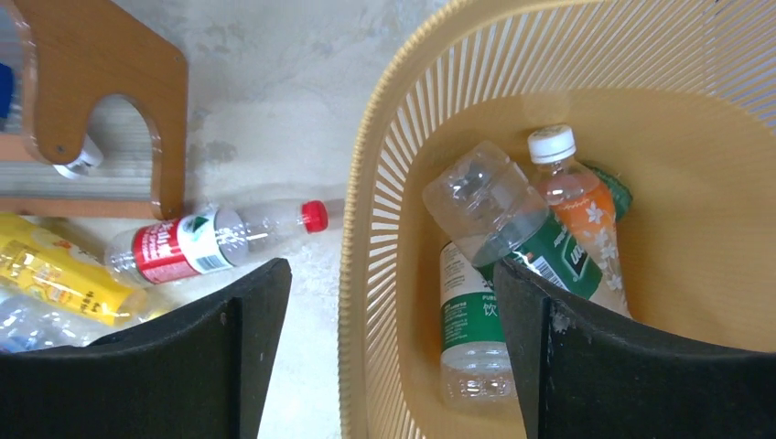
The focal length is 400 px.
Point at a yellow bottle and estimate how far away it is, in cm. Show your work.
Pixel: (49, 270)
Edges: (58, 307), (84, 252)
Size in the image = √((84 − 58)² + (307 − 252)²) = 61 px
Physical size ≈ 5.9 cm
Depth = focal length × physical size ÷ size in the image = 400 × 5.9 ÷ 61 = 38.7 cm
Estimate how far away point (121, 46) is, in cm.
35.0
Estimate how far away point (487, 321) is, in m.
0.235
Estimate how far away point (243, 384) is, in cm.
10.5
